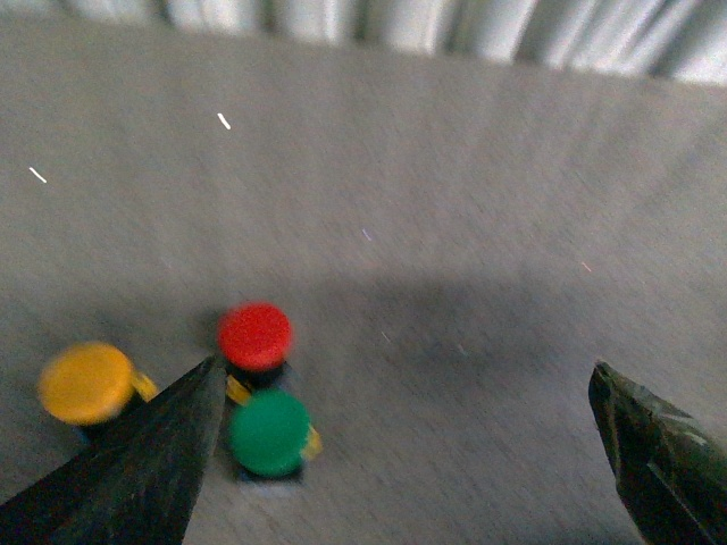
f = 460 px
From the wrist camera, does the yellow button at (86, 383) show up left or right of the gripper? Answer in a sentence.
With respect to the fingers, the yellow button at (86, 383) is located on the left.
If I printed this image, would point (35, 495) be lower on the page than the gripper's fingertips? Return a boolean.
True.
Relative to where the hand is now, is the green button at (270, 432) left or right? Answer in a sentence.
Relative to the gripper, the green button at (270, 432) is on the left.
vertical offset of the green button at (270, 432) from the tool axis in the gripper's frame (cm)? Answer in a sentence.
In the gripper frame, the vertical correction needed to align with the green button at (270, 432) is 10.5 cm down.
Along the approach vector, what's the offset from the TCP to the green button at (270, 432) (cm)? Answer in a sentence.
Ignoring sideways offset, the green button at (270, 432) is ahead of the fingertips along the tool axis by 7.6 cm.
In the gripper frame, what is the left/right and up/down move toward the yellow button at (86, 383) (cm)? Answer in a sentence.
Aligning the claw with the yellow button at (86, 383) in the gripper's frame takes 13.5 cm to the left and 7.5 cm down.
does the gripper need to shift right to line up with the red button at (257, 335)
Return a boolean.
false
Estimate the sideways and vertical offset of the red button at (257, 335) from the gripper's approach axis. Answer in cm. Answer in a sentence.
To line the gripper up with the red button at (257, 335) in its own frame, it should move 6.6 cm to the left and 7.9 cm down.
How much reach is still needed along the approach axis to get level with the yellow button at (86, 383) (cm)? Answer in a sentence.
The approach depth from the fingertips to the yellow button at (86, 383) is about 7.7 cm.
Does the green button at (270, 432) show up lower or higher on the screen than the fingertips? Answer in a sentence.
In the photo, the green button at (270, 432) appears lower than the fingertips.
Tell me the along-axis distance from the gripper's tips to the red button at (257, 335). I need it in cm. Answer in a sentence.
Ignoring sideways offset, the red button at (257, 335) is ahead of the fingertips along the tool axis by 11.9 cm.
